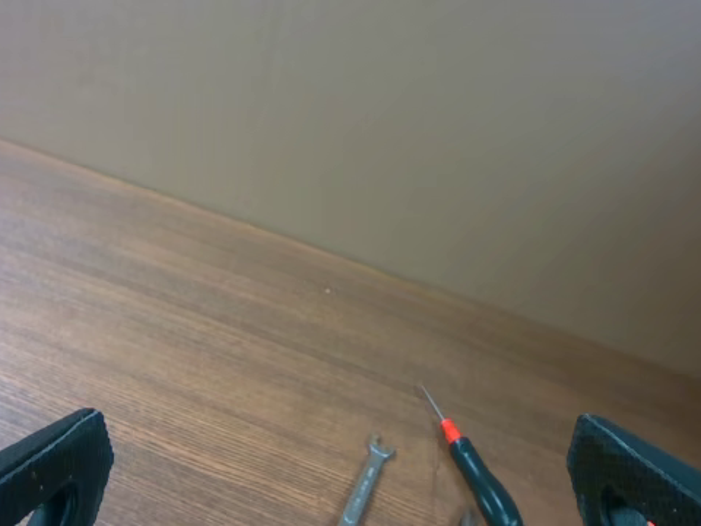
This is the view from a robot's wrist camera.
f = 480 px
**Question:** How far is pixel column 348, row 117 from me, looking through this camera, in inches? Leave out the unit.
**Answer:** 22.8

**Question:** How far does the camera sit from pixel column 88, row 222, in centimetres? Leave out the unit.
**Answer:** 51.6

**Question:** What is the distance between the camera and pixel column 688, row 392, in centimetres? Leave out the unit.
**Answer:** 59.6

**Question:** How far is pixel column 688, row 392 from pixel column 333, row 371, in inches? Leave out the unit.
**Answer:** 18.7

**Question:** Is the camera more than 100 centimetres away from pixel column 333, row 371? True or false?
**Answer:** False.

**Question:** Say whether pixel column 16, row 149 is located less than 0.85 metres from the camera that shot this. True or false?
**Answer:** True.

